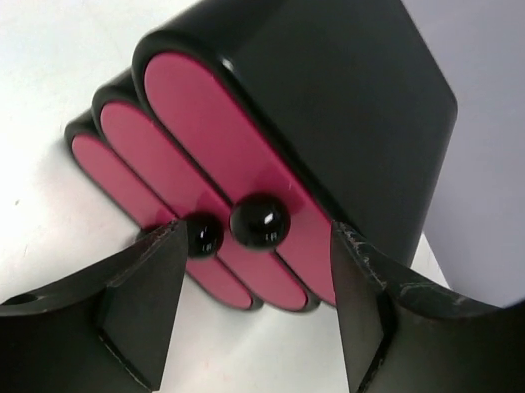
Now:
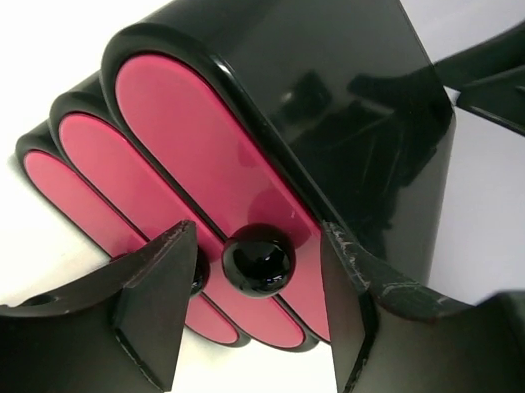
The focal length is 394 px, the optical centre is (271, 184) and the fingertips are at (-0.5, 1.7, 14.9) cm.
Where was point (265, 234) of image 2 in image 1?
[265, 201]
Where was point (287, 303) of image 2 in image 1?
[289, 265]
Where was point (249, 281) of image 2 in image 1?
[251, 238]
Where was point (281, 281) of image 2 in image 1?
[278, 238]
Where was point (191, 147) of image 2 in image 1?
[205, 130]
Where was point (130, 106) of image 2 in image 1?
[156, 96]
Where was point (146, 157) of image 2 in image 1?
[169, 139]
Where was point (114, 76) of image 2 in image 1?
[142, 71]
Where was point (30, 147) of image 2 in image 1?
[76, 132]
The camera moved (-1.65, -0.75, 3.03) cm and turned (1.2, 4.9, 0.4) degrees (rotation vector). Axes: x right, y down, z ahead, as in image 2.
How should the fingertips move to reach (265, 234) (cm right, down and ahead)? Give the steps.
Same point in image 1: (265, 201)
Lens distortion: small
With the camera's turn undone = (265, 201) rotated by (-1.2, -4.9, -0.4) degrees = (231, 210)
Parallax in x = 231 - 265 = -34 px
Pixels from centre = 231 - 271 = -40 px
Depth = (focal length * move right - pixels from centre * move ahead) / parallax = (394 * (-1.65) - (-40) * 3.03) / (-34) = (-650.1 - (-121.2)) / (-34) = -528.9 / (-34) = 15.6 cm
Right of the camera = (x - centre x) * depth / focal length = (265 - 271) * 15.6 / 394 = -0.2 cm
Down from the camera = (y - centre y) * depth / focal length = (234 - 184) * 15.6 / 394 = 2.0 cm
Offset = (right, down, depth) - fingertips = (-0.2, 2.0, 15.6) - (-0.5, 1.7, 14.9) = (0.3, 0.3, 0.7) cm
Is that point where the fingertips would close? yes
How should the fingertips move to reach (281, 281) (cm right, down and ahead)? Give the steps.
Same point in image 1: (278, 238)
Lens distortion: small
With the camera's turn undone = (278, 238) rotated by (-1.2, -4.9, -0.4) degrees = (245, 247)
Parallax in x = 245 - 281 = -36 px
Pixels from centre = 245 - 271 = -26 px
Depth = (focal length * move right - pixels from centre * move ahead) / parallax = (394 * (-1.65) - (-26) * 3.03) / (-36) = (-650.1 - (-78.78)) / (-36) = -571.32 / (-36) = 15.9 cm
Right of the camera = (x - centre x) * depth / focal length = (281 - 271) * 15.9 / 394 = 0.4 cm
Down from the camera = (y - centre y) * depth / focal length = (281 - 184) * 15.9 / 394 = 3.9 cm
Offset = (right, down, depth) - fingertips = (0.4, 3.9, 15.9) - (-0.5, 1.7, 14.9) = (0.9, 2.2, 1.0) cm
Is that point where the fingertips would close? no
